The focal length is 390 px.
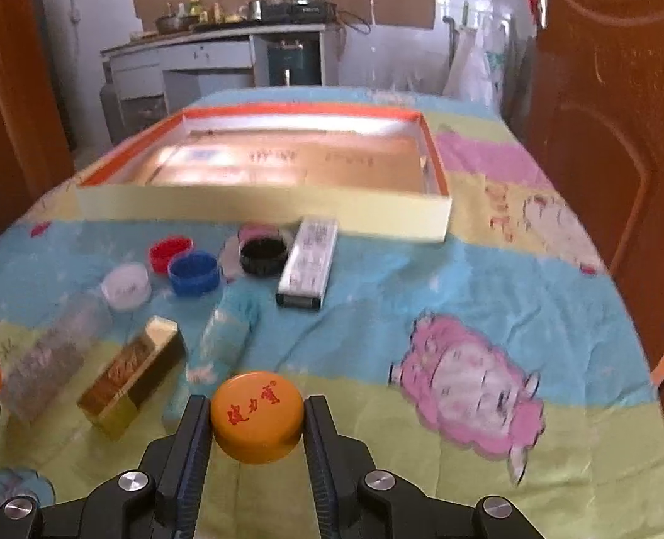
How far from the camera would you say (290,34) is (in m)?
1.577

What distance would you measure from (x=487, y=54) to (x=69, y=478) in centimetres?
158.3

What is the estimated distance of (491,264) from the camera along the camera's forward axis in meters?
0.246

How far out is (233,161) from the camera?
1.146 ft

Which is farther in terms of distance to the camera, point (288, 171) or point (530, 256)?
point (288, 171)

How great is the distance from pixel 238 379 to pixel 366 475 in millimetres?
55

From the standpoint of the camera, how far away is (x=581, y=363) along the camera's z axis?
0.594 feet

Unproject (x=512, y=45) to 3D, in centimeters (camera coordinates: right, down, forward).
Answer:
(81.2, -95.9, 133.8)

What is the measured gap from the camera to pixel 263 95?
63.3 centimetres

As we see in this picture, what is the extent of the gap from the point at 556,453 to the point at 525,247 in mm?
164

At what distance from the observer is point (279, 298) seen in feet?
0.677

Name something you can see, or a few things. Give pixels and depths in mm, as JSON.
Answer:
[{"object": "printed orange lid", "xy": [257, 423], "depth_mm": 105}, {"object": "quilted desk cover", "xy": [394, 304], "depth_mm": 211}]

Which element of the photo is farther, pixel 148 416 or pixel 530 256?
pixel 530 256

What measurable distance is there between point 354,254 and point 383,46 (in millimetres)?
2031

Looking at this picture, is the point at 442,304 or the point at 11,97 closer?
the point at 442,304

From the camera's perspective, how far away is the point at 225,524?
4.53 inches

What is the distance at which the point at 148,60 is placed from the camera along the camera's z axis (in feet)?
5.306

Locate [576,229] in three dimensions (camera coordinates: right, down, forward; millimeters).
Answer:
(222, -41, 298)
